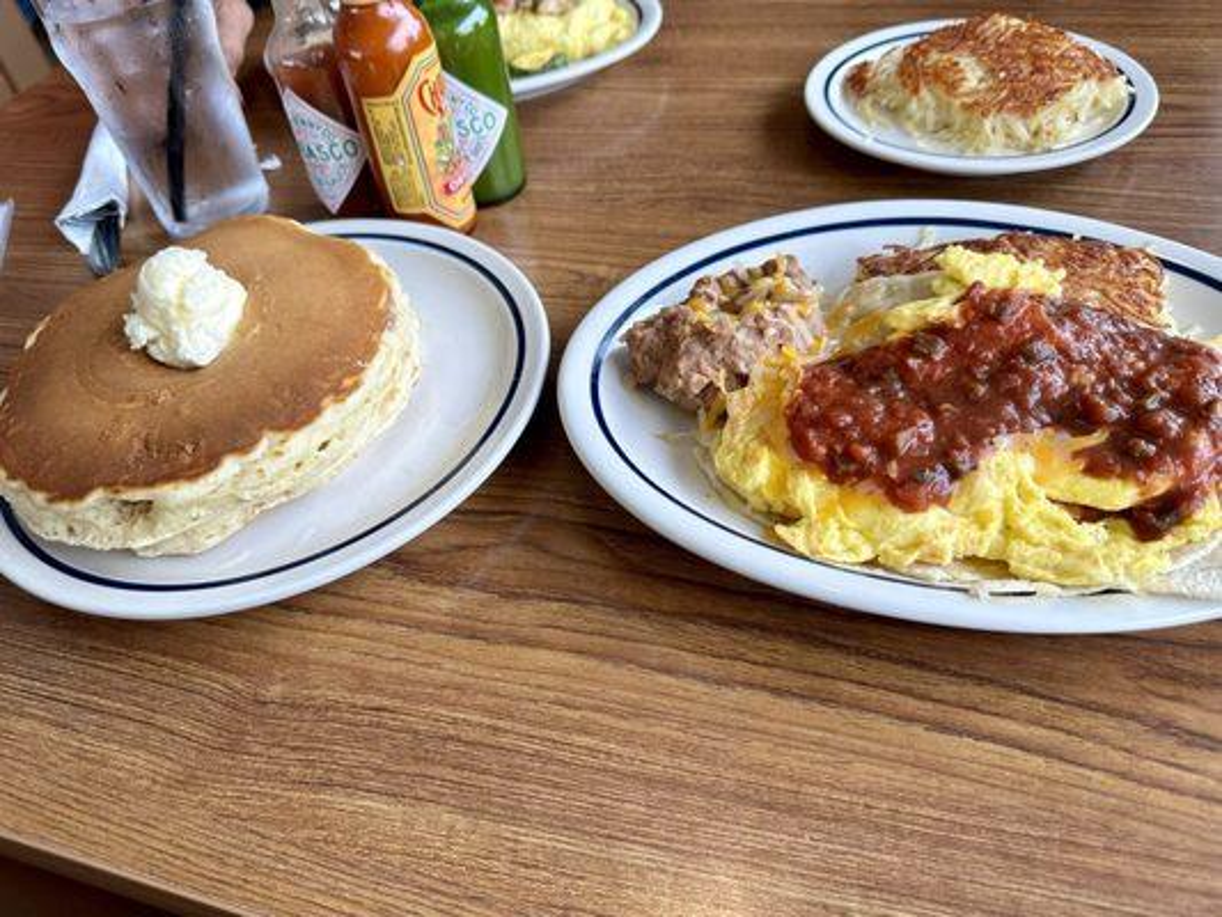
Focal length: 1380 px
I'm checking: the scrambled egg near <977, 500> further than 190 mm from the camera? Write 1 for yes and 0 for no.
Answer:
1
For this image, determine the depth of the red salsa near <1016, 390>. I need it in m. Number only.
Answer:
0.487
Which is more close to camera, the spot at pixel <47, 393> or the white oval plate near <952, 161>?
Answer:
spot at pixel <47, 393>
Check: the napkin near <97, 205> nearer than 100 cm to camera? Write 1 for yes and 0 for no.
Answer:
1
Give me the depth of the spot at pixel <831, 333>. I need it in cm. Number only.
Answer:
55.3
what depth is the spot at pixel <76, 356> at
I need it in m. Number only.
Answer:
0.553
